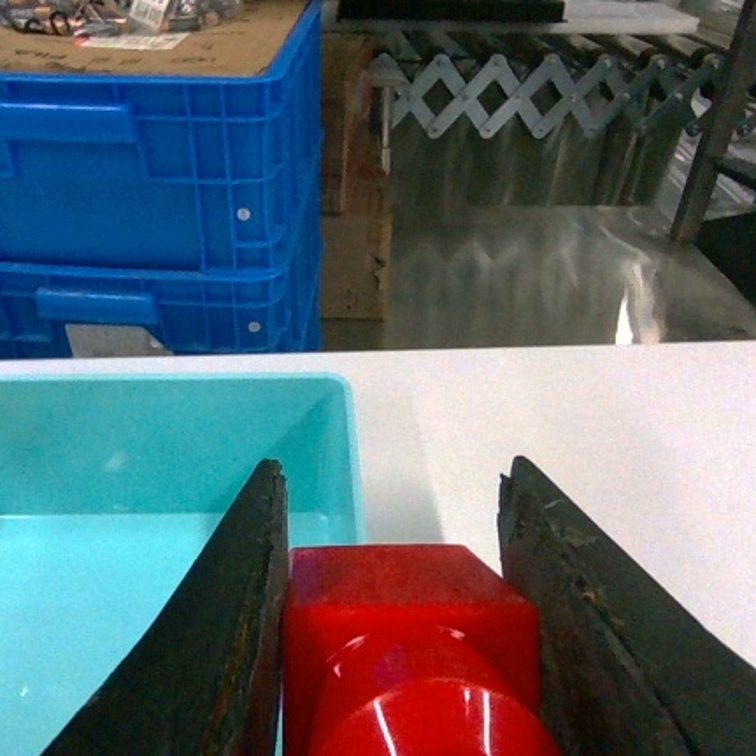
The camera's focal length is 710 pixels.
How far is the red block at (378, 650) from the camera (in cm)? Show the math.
Actual size ≈ 2.9 cm
Edges: (285, 650), (539, 650)
Size in the image = 539 - 285 = 254 px
Depth = focal length * actual size / size in the image = 710 * 2.9 / 254 = 8.1 cm
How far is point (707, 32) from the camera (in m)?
1.507
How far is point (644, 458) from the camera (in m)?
0.482
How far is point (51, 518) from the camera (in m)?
0.421
